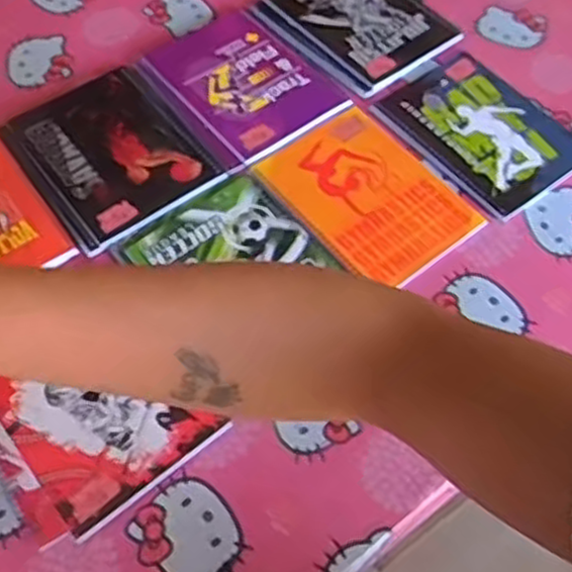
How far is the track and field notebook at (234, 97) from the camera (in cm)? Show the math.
Opposite edges: (142, 59), (352, 104)
Actual span: about 24.2 cm
Span in the image = sqrt((352 - 142)^2 + (104 - 59)^2) = 215 px
Focal length: about 770 px
Distance from the camera = focal length * actual span / span in the image = 770 * 24.2 / 215 = 86.7 cm
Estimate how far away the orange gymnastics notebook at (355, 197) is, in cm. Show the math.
Opposite edges: (305, 133), (434, 261)
Actual span: about 18.2 cm
Span in the image = sqrt((434 - 305)^2 + (261 - 133)^2) = 182 px
Distance from the camera = focal length * actual span / span in the image = 770 * 18.2 / 182 = 77.0 cm
